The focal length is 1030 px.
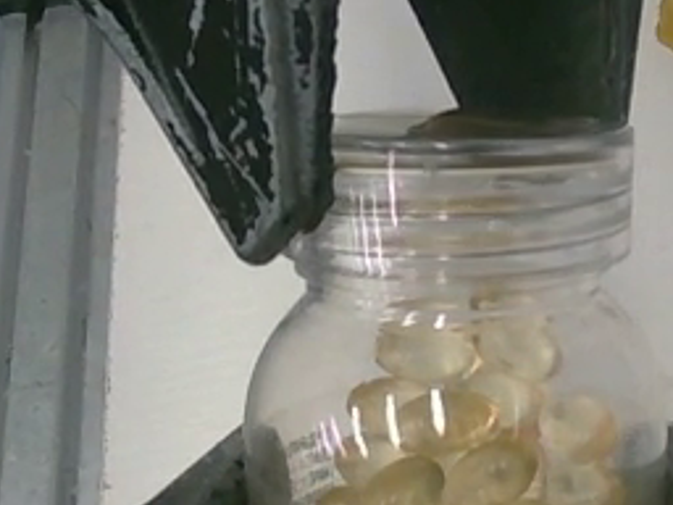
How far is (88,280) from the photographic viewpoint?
418 mm

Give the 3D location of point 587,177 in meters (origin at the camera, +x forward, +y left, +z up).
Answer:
(0.101, -0.025, 0.008)

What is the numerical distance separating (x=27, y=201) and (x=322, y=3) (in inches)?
14.56

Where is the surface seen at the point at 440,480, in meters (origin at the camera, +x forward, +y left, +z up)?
(0.102, -0.011, -0.023)

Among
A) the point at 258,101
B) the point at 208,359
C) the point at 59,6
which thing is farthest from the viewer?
the point at 59,6

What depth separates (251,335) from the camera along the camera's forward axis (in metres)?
0.386

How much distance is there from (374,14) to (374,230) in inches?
13.93

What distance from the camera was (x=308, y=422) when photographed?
0.361 ft

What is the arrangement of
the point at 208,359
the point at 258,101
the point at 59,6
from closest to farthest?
the point at 258,101 → the point at 208,359 → the point at 59,6

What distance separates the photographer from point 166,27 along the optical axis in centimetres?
10.9

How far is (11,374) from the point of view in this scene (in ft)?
1.333

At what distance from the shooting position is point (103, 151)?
446 mm

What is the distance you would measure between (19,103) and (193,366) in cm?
16.0

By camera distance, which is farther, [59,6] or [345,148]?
[59,6]

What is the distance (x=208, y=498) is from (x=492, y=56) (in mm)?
65

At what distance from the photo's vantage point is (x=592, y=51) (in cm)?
12.1

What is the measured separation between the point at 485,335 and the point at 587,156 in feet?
0.068

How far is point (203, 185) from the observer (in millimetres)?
112

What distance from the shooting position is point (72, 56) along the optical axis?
0.476 meters

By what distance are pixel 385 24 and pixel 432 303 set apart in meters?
0.350

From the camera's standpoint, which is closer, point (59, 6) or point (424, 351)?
point (424, 351)

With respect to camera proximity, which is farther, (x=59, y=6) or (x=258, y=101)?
(x=59, y=6)

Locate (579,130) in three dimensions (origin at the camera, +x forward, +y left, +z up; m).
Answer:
(0.104, -0.025, 0.013)
